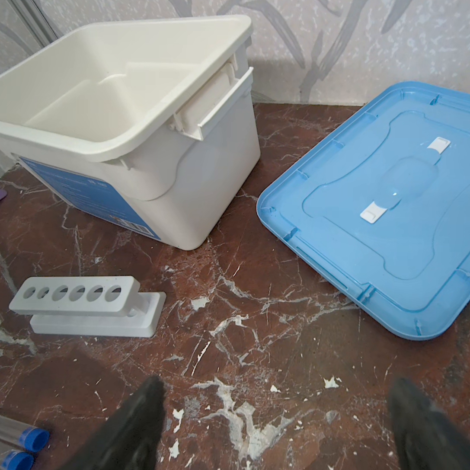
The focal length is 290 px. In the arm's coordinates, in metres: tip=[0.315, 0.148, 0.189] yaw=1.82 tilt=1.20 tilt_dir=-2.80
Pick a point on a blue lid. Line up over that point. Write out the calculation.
Blue lid: pixel (406, 205)
Spot straight below the gripper: (319, 453)
Gap right in the picture ≈ 0.126 m
Gap up in the picture ≈ 0.214 m
Picture right, in the arm's axes = (cos(yaw), sin(yaw)) = (cos(1.82), sin(1.82)) = (-0.247, 0.969)
Picture up, in the arm's axes = (-sin(yaw), cos(yaw)) = (-0.969, -0.247)
Move = gap right × picture right + gap up × picture up = 0.126 × (-0.247, 0.969) + 0.214 × (-0.969, -0.247) = (-0.238, 0.069) m
Target = tip + move = (0.315, 0.148) + (-0.238, 0.069) = (0.077, 0.217) m
Distance to move = √((-0.238)² + 0.069²) = 0.248 m
Lined up to begin with (within 0.02 m)? 0.248 ≥ 0.02, so no
